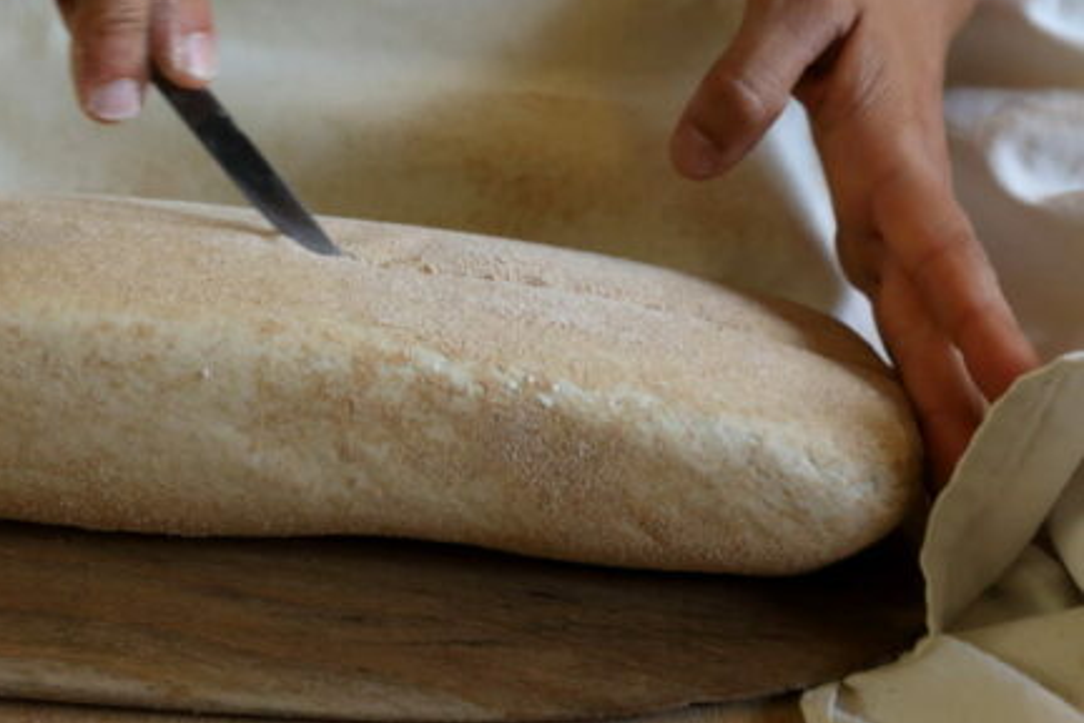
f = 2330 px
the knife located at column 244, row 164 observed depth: 69 cm
